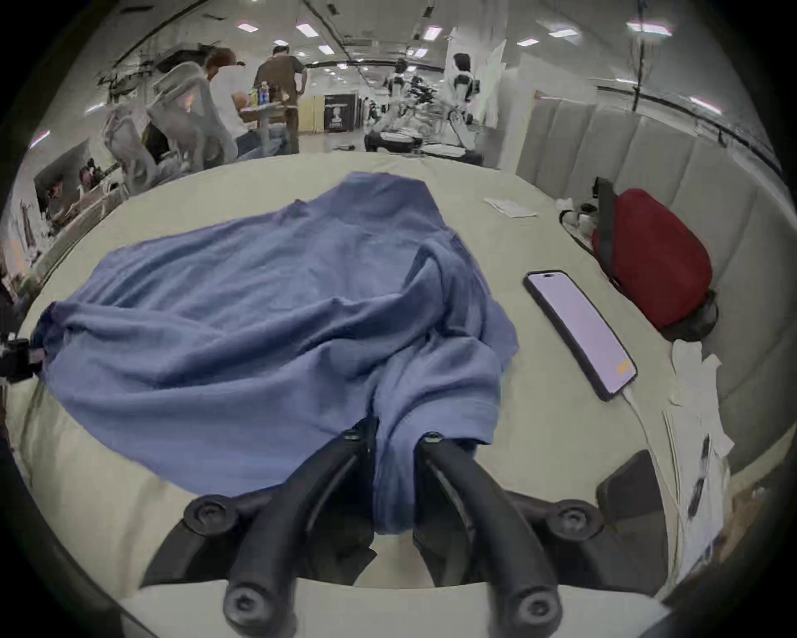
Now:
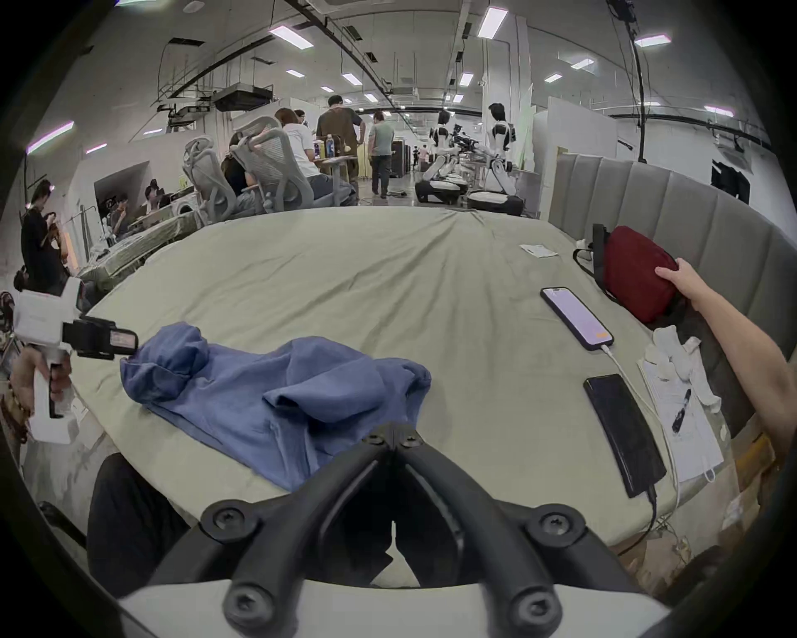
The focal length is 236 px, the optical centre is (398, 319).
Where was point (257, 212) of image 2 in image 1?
[174, 178]
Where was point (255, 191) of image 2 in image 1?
[176, 154]
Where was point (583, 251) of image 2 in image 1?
[570, 214]
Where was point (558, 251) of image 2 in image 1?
[537, 210]
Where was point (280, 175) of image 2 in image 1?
[198, 131]
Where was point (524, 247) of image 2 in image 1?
[489, 202]
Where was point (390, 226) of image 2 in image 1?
[302, 176]
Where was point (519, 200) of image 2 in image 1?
[477, 155]
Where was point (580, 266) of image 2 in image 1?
[570, 235]
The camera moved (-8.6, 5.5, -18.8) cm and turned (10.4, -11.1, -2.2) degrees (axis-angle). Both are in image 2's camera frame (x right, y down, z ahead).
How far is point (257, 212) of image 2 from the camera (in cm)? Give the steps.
In image 1: (174, 178)
Lens distortion: too large to triangulate
Depth ≈ 149.0 cm
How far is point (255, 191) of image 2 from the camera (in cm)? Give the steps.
In image 1: (176, 154)
Lens distortion: too large to triangulate
Depth ≈ 141.7 cm
